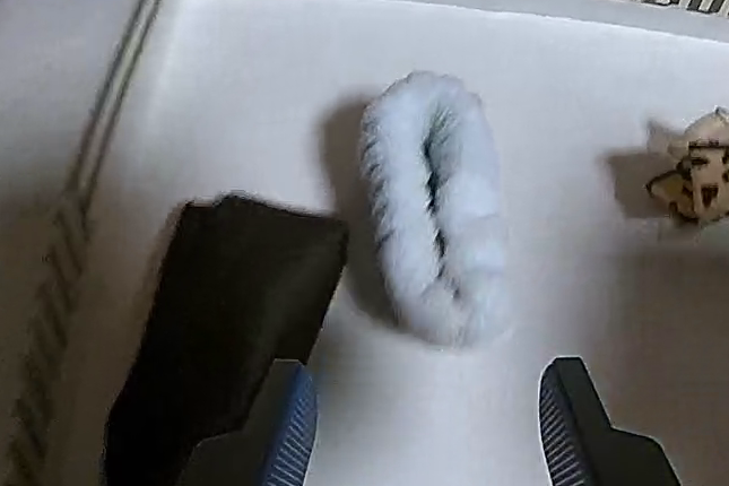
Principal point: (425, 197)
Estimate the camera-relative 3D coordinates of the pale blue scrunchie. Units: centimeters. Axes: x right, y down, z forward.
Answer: [-0.2, -1.7, 20.9]
